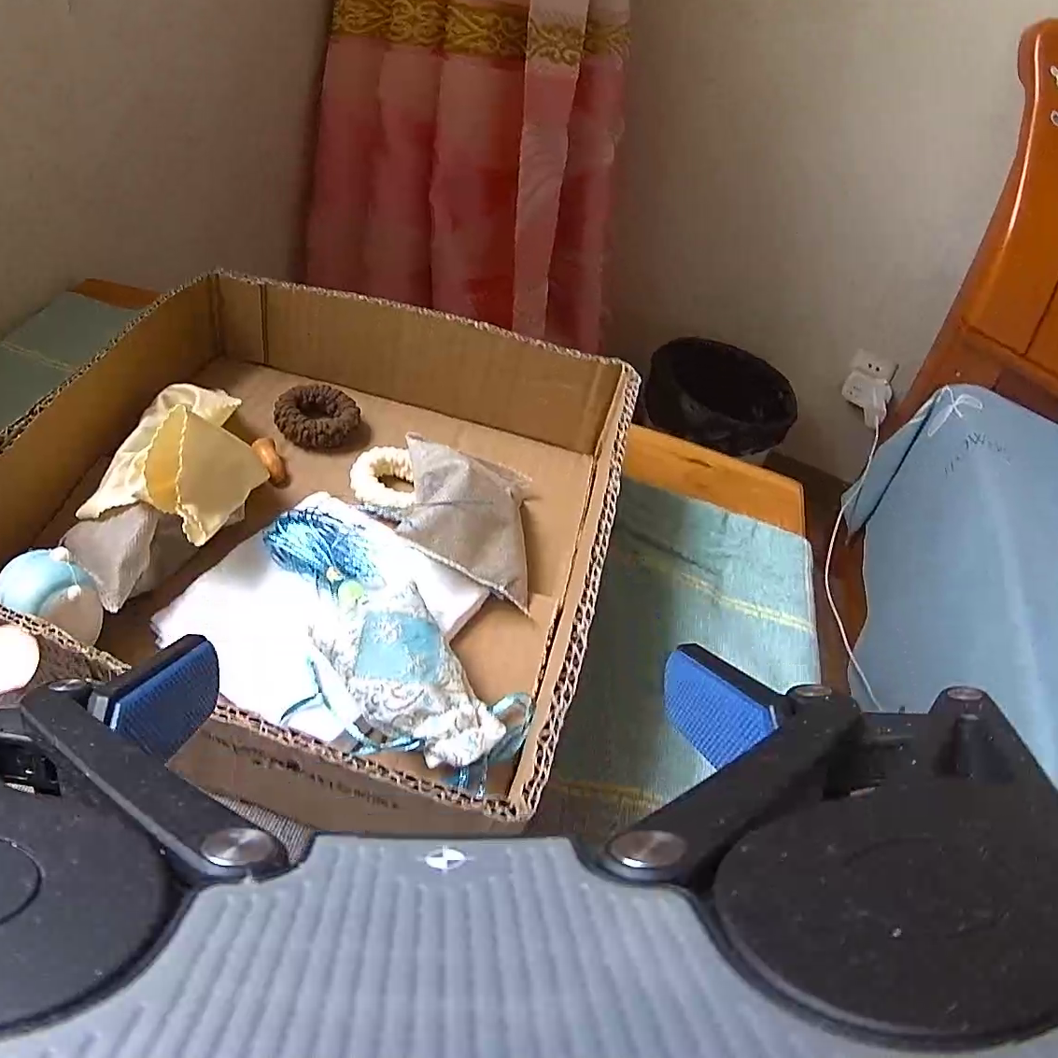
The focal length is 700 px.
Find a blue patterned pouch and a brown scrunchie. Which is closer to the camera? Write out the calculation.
Blue patterned pouch: pixel (407, 656), depth ≈ 24.5 cm
Brown scrunchie: pixel (316, 414), depth ≈ 38.6 cm
Comparison: 24.5 < 38.6
Answer: blue patterned pouch
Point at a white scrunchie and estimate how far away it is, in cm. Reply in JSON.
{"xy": [372, 475], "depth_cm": 33.9}
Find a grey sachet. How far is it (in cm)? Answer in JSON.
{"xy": [468, 516], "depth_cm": 29.6}
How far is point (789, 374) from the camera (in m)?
1.146
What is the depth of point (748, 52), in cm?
84.1
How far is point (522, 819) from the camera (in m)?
0.173
